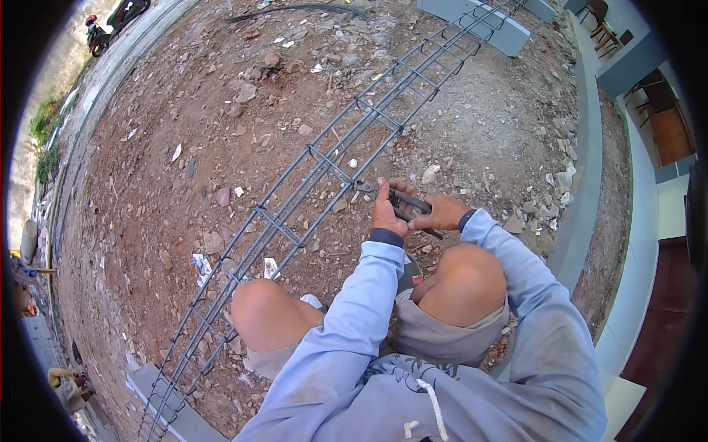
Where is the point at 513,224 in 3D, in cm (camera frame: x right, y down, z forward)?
(53.7, 1.5, 64.6)

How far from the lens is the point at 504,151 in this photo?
66.5cm

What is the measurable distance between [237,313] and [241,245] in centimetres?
42.8

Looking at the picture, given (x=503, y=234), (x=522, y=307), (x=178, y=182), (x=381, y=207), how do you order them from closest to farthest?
(x=522, y=307), (x=503, y=234), (x=381, y=207), (x=178, y=182)

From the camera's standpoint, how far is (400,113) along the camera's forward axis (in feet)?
2.299

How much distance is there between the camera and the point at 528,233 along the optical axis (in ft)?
2.115

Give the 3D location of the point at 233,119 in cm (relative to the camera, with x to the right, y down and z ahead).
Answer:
(-46.7, -38.3, 70.8)

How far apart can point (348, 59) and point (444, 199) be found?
2.299 ft

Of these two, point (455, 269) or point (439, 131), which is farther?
point (439, 131)

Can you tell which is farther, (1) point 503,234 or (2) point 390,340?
(2) point 390,340

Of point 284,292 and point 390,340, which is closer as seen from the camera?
point 284,292

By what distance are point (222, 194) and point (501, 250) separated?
773 millimetres

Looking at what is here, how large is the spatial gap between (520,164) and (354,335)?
2.631 ft

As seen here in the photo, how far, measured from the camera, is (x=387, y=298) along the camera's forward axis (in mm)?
352

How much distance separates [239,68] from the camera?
28.56 inches

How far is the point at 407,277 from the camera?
1.982ft

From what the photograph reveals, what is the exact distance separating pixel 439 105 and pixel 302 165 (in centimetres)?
52.0

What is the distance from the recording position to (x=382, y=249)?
38.8 cm

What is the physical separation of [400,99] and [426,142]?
185 millimetres

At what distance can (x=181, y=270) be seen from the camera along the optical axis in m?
0.643

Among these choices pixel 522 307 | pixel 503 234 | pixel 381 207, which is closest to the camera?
pixel 522 307

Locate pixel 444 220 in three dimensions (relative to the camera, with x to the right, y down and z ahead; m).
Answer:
(0.163, 0.001, 0.402)

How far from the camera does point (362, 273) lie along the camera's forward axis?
1.210 feet
